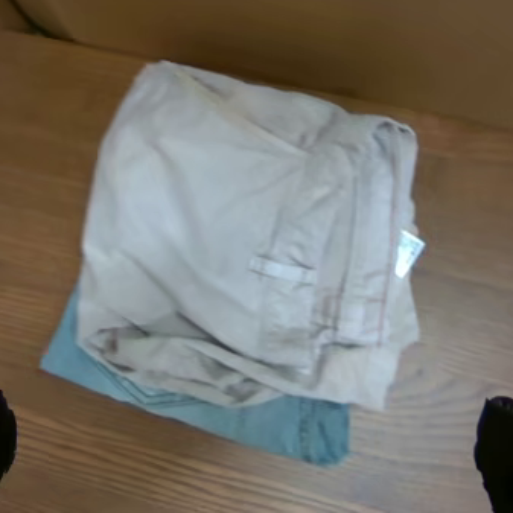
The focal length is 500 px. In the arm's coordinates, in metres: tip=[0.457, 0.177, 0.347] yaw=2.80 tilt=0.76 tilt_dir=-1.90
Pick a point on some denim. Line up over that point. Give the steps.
Denim: at (215, 404)
Going straight down, the gripper lands at: (248, 402)
Gap right in the image ≈ -0.025 m
Gap up in the image ≈ -0.001 m
Image right, in the arm's axes = (cos(yaw), sin(yaw)) = (cos(2.80), sin(2.80)) = (-0.942, 0.335)
Image up, in the arm's axes = (-sin(yaw), cos(yaw)) = (-0.335, -0.942)
Move = gap right · image right + gap up · image up = -0.025 · (-0.942, 0.335) + (-0.001) · (-0.335, -0.942) = (0.024, -0.007) m
New position = tip + move = (0.457, 0.177) + (0.024, -0.007) = (0.481, 0.170) m
Length of the move = √(0.024² + (-0.007)²) = 0.025 m
Lined up already (within 0.02 m)? 0.025 ≥ 0.02, so no
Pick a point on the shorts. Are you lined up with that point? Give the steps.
Shorts: at (244, 254)
Going straight down, the gripper lands at: (248, 402)
Gap right in the image ≈ -0.003 m
Gap up in the image ≈ 0.113 m
Image right, in the arm's axes = (cos(yaw), sin(yaw)) = (cos(2.80), sin(2.80)) = (-0.942, 0.335)
Image up, in the arm's axes = (-sin(yaw), cos(yaw)) = (-0.335, -0.942)
Move = gap right · image right + gap up · image up = -0.003 · (-0.942, 0.335) + 0.113 · (-0.335, -0.942) = (-0.035, -0.107) m
New position = tip + move = (0.457, 0.177) + (-0.035, -0.107) = (0.422, 0.070) m
Length of the move = √((-0.035)² + (-0.107)²) = 0.113 m
Lined up (within 0.02 m)? 0.113 ≥ 0.02, so no
